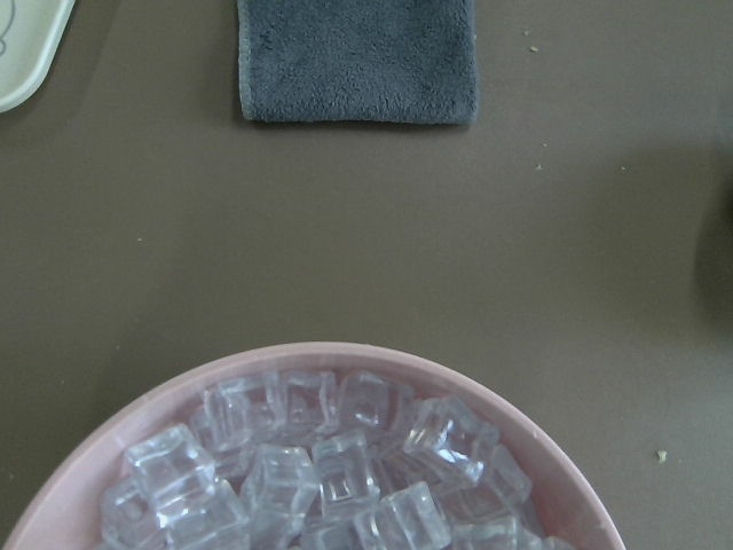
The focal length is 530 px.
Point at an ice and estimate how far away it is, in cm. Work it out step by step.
Location: (449, 440)
Edges: (417, 414), (484, 463)
Size in the image = √((484 − 417)² + (463 − 414)²) = 83 px
Real size ≈ 3.1 cm
Depth = focal length × real size / size in the image = 530 × 3.1 / 83 = 19.8 cm
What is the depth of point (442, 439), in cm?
19.4
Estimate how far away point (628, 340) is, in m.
0.27
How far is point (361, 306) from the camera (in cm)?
26.8
